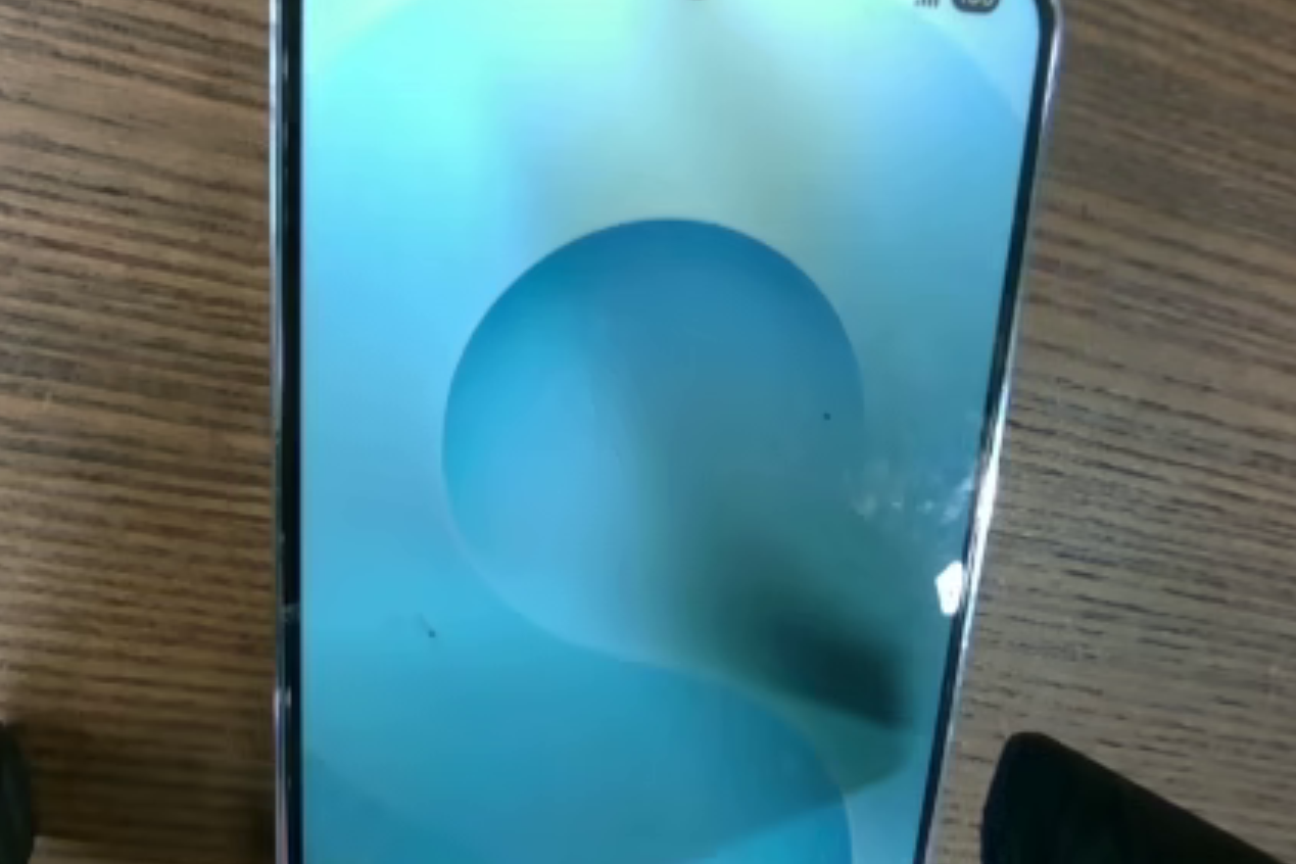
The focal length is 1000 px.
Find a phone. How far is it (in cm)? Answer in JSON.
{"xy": [660, 136], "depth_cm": 8.7}
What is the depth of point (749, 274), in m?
0.092
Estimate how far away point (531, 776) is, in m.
0.100
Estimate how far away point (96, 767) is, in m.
0.101
